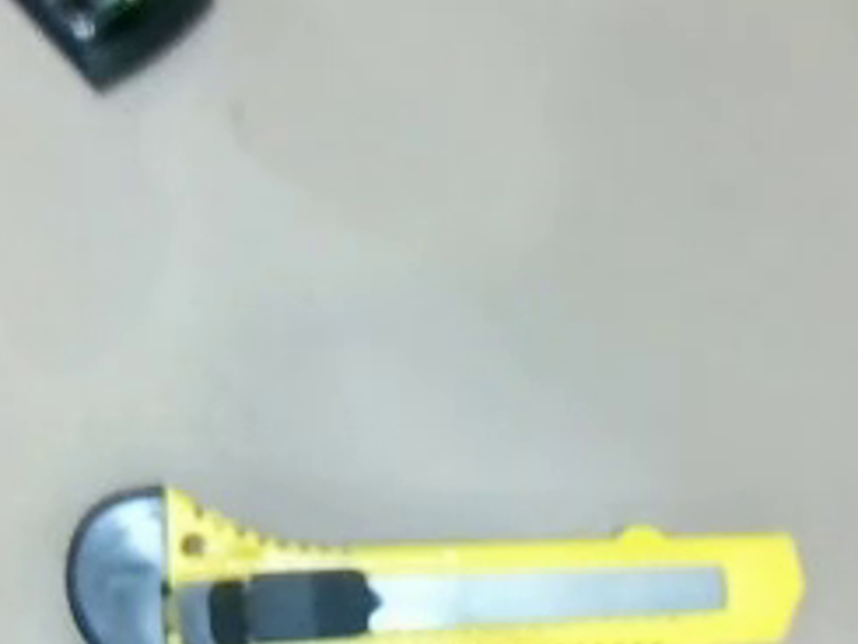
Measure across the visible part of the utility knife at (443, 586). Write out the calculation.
Actual size ≈ 15.3 cm
Edge pixels: (68, 586), (803, 586)
Apparent size = 803 - 68 = 735 px
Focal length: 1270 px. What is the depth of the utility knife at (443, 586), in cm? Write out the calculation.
Depth = focal length * actual size / apparent size = 1270 * 15.3 / 735 = 26.4 cm
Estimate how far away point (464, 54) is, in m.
0.267
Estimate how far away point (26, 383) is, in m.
0.249
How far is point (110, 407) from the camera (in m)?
0.250
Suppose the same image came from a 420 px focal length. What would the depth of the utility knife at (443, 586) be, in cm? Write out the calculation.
Depth = focal length * actual size / apparent size = 420 * 15.3 / 735 = 8.7 cm
